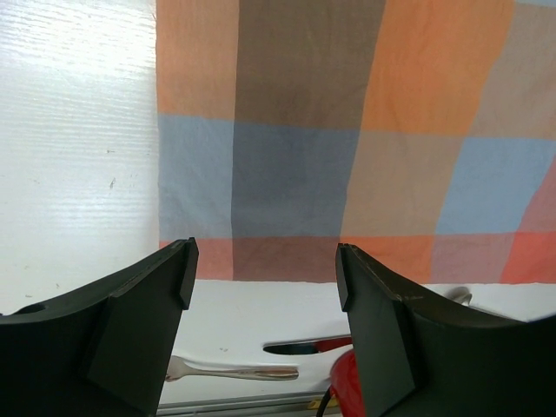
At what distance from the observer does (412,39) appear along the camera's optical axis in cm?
24.9

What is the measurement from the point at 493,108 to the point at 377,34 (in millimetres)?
127

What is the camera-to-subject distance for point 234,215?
28.9 centimetres

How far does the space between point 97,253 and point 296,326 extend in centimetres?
21.3

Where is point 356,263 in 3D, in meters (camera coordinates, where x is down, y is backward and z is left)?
(0.019, -0.122, -0.028)

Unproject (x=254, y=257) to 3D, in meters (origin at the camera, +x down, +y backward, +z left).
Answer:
(0.041, -0.308, 0.022)

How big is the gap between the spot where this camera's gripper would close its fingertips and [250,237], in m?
0.152

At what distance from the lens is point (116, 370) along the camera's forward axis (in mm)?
84

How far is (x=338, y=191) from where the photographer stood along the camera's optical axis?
29.9cm

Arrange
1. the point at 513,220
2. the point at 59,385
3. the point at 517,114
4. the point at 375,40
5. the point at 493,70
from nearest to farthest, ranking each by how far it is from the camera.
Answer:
the point at 59,385, the point at 375,40, the point at 493,70, the point at 517,114, the point at 513,220

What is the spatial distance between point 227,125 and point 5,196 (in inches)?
6.80

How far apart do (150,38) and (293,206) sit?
0.164 meters

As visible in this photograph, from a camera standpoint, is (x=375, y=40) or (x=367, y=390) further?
(x=375, y=40)

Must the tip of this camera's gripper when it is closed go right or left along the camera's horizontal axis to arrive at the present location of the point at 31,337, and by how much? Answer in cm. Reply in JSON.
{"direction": "left", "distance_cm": 3.4}

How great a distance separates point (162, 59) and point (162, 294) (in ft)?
0.572

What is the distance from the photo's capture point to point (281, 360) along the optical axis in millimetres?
394

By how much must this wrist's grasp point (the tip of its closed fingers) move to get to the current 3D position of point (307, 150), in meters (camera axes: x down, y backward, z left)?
(-0.066, -0.125, -0.030)

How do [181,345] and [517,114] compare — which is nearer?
[517,114]

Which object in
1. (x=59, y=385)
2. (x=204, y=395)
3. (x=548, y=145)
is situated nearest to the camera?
(x=59, y=385)

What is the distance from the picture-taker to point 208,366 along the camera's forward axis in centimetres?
37.5

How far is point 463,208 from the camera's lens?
13.23 inches

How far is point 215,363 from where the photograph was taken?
14.79 inches

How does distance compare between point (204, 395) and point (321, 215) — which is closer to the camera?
point (321, 215)

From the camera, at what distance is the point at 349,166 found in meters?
0.289

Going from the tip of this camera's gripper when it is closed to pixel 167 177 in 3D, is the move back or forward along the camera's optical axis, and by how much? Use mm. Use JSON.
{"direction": "forward", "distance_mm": 114}

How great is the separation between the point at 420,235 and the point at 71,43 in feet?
1.084

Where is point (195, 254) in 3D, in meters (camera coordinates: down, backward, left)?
(0.020, -0.163, 0.040)
